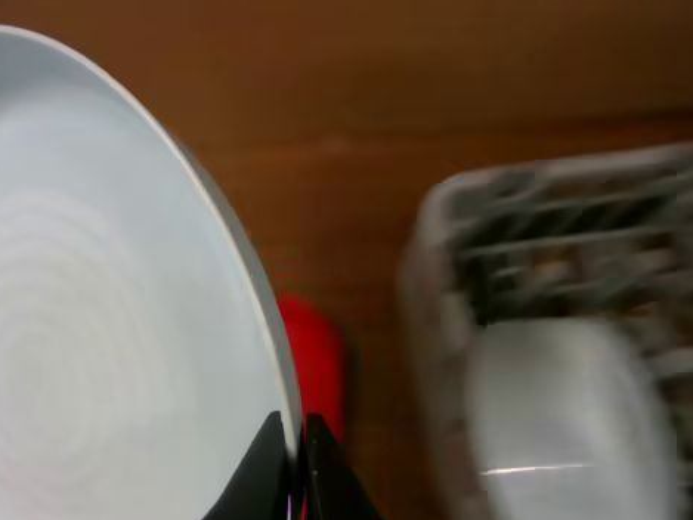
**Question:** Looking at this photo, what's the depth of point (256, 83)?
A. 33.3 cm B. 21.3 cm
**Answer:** A

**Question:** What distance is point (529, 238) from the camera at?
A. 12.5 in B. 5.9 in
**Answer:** A

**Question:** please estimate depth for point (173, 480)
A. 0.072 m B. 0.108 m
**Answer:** B

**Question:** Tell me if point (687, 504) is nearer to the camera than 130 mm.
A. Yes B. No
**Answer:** B

